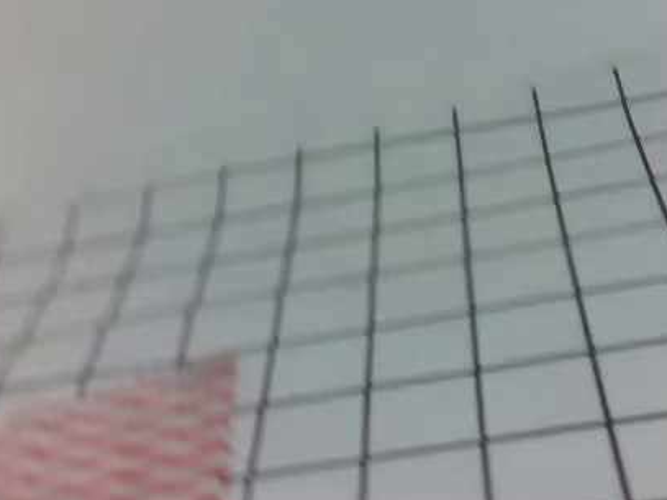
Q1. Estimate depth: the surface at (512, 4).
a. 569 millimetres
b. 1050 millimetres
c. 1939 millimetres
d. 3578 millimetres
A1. a. 569 millimetres

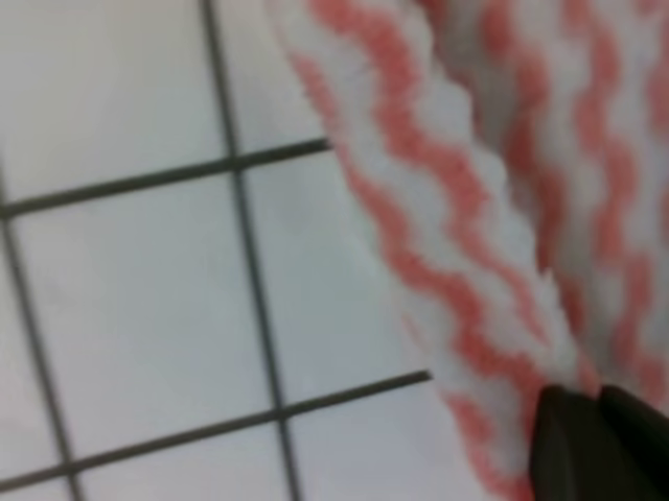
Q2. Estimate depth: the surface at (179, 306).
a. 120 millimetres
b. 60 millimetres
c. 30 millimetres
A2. a. 120 millimetres

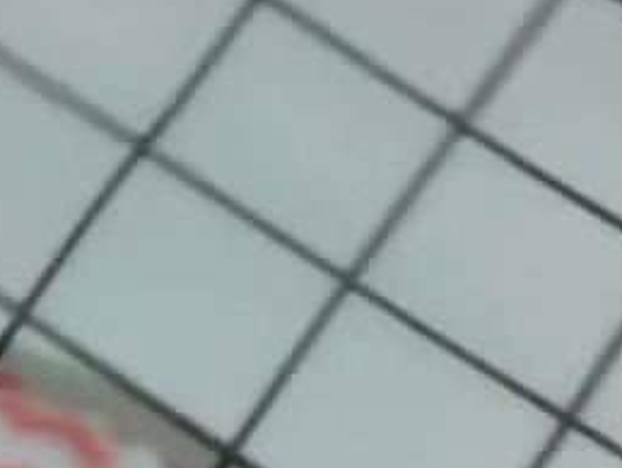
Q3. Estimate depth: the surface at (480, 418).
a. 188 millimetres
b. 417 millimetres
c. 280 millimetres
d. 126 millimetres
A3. c. 280 millimetres

